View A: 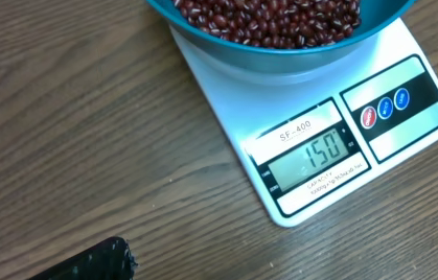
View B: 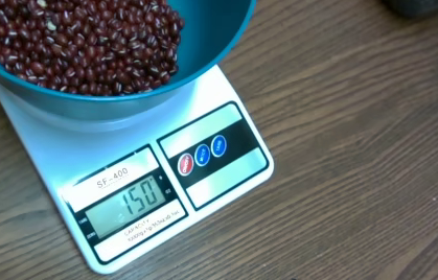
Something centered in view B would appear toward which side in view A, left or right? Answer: right
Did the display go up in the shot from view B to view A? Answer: yes
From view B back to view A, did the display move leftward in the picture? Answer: no
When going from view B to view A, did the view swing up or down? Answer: down
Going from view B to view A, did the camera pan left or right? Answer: left
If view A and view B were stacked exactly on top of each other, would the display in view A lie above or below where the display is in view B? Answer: above
